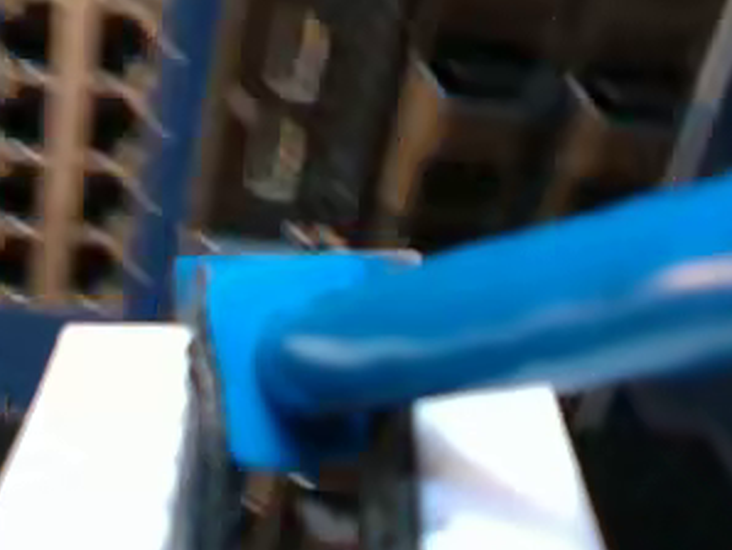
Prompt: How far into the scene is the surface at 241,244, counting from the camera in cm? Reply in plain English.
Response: In this image, the depth of the surface at 241,244 is roughly 26.3 cm.

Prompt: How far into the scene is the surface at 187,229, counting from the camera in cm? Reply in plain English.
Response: In this image, the depth of the surface at 187,229 is roughly 26.4 cm.

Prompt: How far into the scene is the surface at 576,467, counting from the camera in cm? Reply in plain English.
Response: In this image, the depth of the surface at 576,467 is roughly 9.0 cm.

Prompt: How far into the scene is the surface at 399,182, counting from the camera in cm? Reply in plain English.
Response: In this image, the depth of the surface at 399,182 is roughly 26.1 cm.

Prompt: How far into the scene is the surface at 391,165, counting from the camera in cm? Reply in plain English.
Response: In this image, the depth of the surface at 391,165 is roughly 26.1 cm.

